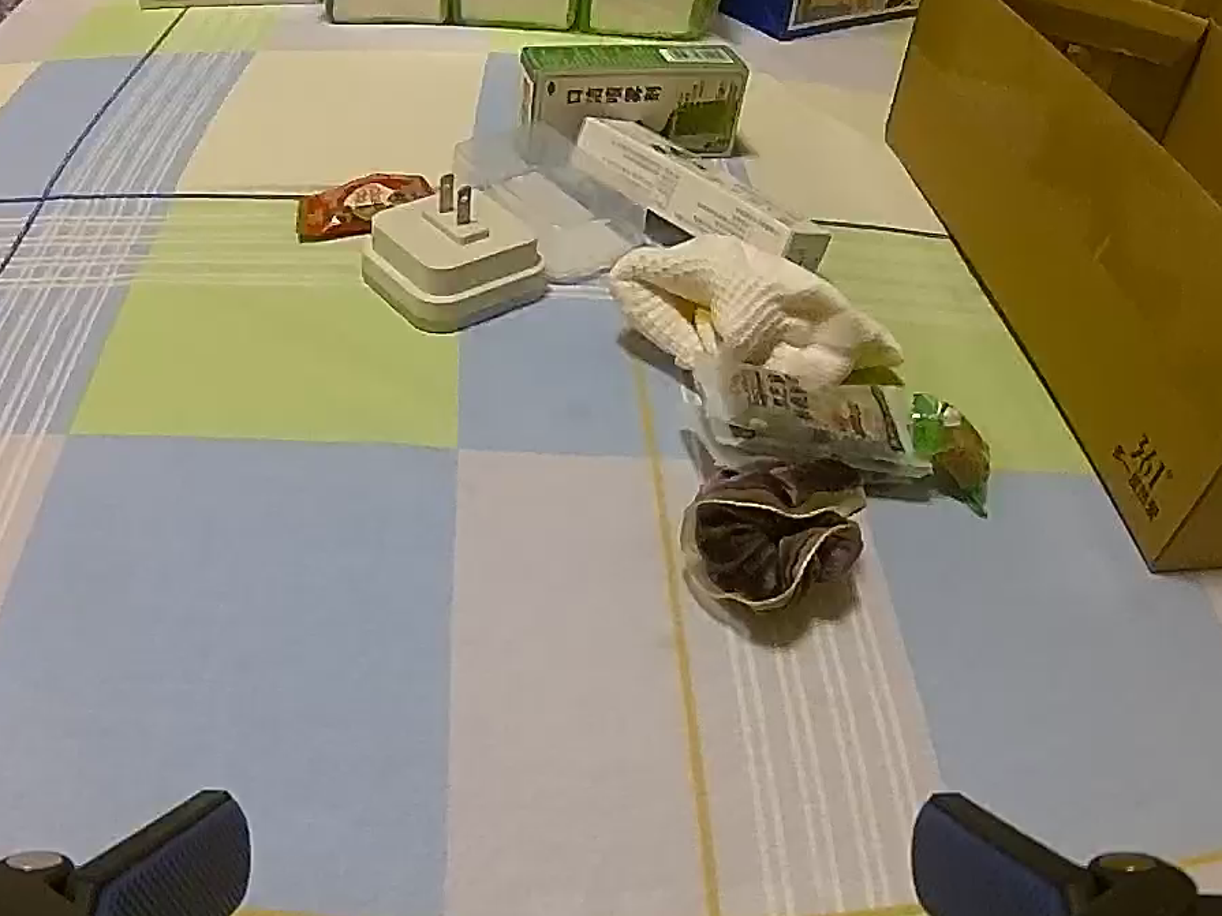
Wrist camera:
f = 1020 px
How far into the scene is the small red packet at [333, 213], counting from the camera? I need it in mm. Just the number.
447
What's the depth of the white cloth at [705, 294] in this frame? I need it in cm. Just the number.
38.2
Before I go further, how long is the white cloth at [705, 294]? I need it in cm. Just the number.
10.5
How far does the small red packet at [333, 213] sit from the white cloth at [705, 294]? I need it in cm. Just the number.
18.5
